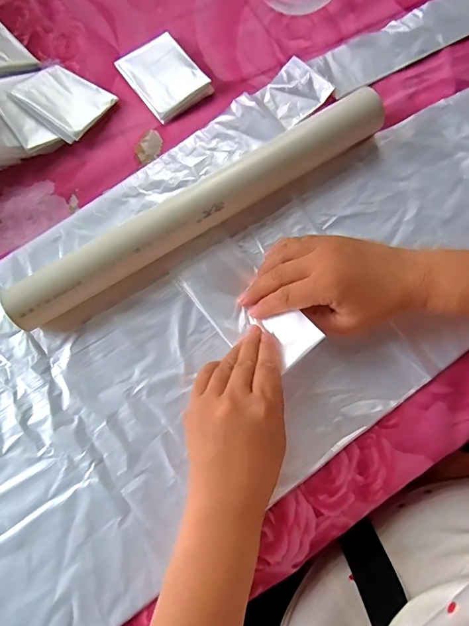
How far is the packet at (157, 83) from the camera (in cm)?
38.5
